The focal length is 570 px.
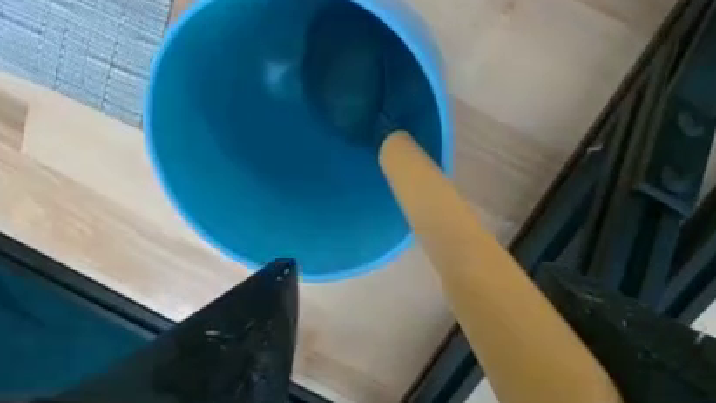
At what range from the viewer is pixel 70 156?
0.28 m

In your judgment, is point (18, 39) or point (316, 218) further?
point (18, 39)

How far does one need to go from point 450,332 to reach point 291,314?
19.1 centimetres

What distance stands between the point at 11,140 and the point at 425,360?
0.767 feet

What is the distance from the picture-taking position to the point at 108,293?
31.2 centimetres

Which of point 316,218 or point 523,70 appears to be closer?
point 316,218

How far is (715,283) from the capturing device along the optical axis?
0.22 m

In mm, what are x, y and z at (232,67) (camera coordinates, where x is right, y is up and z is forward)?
(-40, 43, 183)

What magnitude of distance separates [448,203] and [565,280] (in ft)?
0.09

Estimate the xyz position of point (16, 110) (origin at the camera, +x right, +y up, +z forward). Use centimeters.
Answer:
(-16.5, 4.4, 27.3)

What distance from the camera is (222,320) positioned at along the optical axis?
78 mm

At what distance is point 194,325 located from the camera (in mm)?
77

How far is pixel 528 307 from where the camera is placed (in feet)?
0.27

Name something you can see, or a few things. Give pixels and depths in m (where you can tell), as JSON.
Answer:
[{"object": "wooden spoon", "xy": [488, 299], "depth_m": 0.086}, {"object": "blue cup", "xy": [265, 133]}]

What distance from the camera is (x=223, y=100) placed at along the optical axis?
7.13 inches

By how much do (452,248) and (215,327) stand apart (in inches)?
1.71

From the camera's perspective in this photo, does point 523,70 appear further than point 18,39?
No

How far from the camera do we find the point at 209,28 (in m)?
0.15
